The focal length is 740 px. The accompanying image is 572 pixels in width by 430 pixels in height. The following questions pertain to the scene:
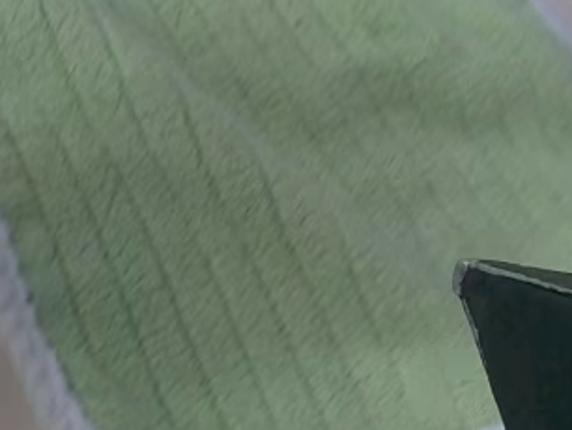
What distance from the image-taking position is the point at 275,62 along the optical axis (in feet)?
0.757

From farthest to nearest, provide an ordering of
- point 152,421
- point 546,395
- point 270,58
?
1. point 270,58
2. point 152,421
3. point 546,395

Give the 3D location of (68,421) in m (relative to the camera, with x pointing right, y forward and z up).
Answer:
(-0.052, 0.173, -0.050)

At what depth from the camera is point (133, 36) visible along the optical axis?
21.6 cm

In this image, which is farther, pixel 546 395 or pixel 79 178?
pixel 79 178

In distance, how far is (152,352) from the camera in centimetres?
18.3

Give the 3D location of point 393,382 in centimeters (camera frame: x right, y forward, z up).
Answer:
(2.8, 20.4, -4.4)

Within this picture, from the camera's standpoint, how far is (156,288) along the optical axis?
189 millimetres

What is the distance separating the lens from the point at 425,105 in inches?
9.67

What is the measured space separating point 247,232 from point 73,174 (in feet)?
0.163

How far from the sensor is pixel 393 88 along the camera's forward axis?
24.3 centimetres

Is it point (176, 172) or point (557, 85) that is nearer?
point (176, 172)

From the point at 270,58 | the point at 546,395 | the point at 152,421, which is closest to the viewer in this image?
the point at 546,395

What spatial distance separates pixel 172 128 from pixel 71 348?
0.223 ft

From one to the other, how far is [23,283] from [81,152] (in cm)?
3.9

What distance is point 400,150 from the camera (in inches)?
9.24

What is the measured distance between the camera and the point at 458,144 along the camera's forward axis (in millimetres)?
245

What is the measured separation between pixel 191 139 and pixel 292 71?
4.4 cm

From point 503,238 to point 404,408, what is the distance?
66 millimetres

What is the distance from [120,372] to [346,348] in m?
0.061

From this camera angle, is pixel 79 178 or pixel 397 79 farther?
pixel 397 79

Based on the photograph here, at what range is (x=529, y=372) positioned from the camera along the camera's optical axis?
0.092 m

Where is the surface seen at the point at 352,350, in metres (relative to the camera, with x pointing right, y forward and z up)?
(0.017, 0.203, -0.036)
